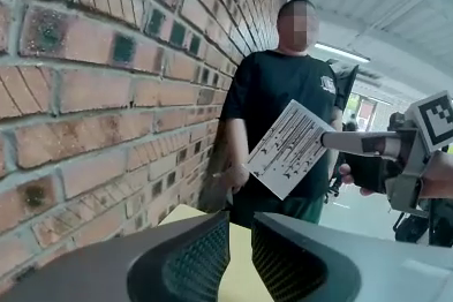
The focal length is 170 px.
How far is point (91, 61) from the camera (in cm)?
16.9
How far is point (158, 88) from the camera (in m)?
0.313
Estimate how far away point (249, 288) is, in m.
0.321
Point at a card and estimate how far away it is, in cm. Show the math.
Pixel: (289, 149)
Edges: (264, 183), (315, 116)
Apparent size = √((315 − 264)² + (183 − 116)²) = 84 px
Actual size ≈ 13.4 cm
Distance = focal length × actual size ÷ apparent size = 170 × 13.4 ÷ 84 = 27.1 cm
